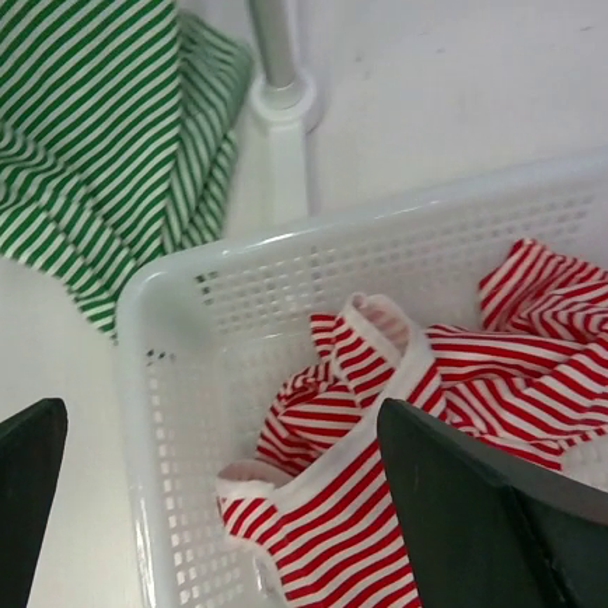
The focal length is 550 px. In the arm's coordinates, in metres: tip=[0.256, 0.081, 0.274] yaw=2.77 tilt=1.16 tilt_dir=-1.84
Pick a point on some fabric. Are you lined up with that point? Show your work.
Fabric: at (51, 135)
Going straight down, the gripper lands at: (305, 464)
Gap right in the picture ≈ -0.161 m
Gap up in the picture ≈ 0.227 m
Picture right, in the arm's axes = (cos(yaw), sin(yaw)) = (cos(2.77), sin(2.77)) = (-0.932, 0.363)
Picture up, in the arm's axes = (-sin(yaw), cos(yaw)) = (-0.363, -0.932)
Move = gap right × picture right + gap up × picture up = -0.161 × (-0.932, 0.363) + 0.227 × (-0.363, -0.932) = (0.068, -0.270) m
Goal = tip + move = (0.256, 0.081) + (0.068, -0.270) = (0.324, -0.189) m
Length of the move = √(0.068² + (-0.270)²) = 0.278 m
Lined up (within 0.02 m)? 0.278 ≥ 0.02, so no
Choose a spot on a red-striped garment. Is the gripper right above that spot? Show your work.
Red-striped garment: at (565, 362)
Going straight down, the gripper lands at: (305, 464)
Gap right in the picture ≈ 0.146 m
Gap up in the picture ≈ 0.045 m
Picture right, in the arm's axes = (cos(yaw), sin(yaw)) = (cos(2.77), sin(2.77)) = (-0.932, 0.363)
Picture up, in the arm's axes = (-sin(yaw), cos(yaw)) = (-0.363, -0.932)
Move = gap right × picture right + gap up × picture up = 0.146 × (-0.932, 0.363) + 0.045 × (-0.363, -0.932) = (-0.152, 0.011) m
Goal = tip + move = (0.256, 0.081) + (-0.152, 0.011) = (0.104, 0.092) m
Length of the move = √((-0.152)² + 0.011²) = 0.152 m
Lined up (within 0.02 m)? 0.152 ≥ 0.02, so no
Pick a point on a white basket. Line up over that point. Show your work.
White basket: at (213, 327)
Going straight down, the gripper lands at: (305, 464)
Gap right in the picture ≈ -0.061 m
Gap up in the picture ≈ 0.098 m
Picture right, in the arm's axes = (cos(yaw), sin(yaw)) = (cos(2.77), sin(2.77)) = (-0.932, 0.363)
Picture up, in the arm's axes = (-sin(yaw), cos(yaw)) = (-0.363, -0.932)
Move = gap right × picture right + gap up × picture up = -0.061 × (-0.932, 0.363) + 0.098 × (-0.363, -0.932) = (0.021, -0.113) m
Goal = tip + move = (0.256, 0.081) + (0.021, -0.113) = (0.277, -0.032) m
Length of the move = √(0.021² + (-0.113)²) = 0.115 m
Lined up before the move (within 0.02 m)? 0.115 ≥ 0.02, so no
